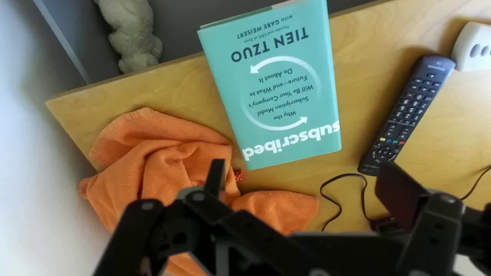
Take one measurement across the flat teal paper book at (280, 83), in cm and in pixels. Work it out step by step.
True span ~ 16.0 cm
Edges: (221, 97), (334, 72)
Span in pixels = sqrt((334 - 221)**2 + (97 - 72)**2) = 116 px
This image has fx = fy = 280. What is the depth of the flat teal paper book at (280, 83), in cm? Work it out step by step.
Distance from the camera = focal length * true span / span in pixels = 280 * 16.0 / 116 = 38.6 cm
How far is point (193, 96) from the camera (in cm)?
43.0
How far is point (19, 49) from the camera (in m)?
0.48
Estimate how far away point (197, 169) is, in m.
0.47
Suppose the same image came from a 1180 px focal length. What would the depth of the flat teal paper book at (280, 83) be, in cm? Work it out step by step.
Distance from the camera = focal length * true span / span in pixels = 1180 * 16.0 / 116 = 162.8 cm
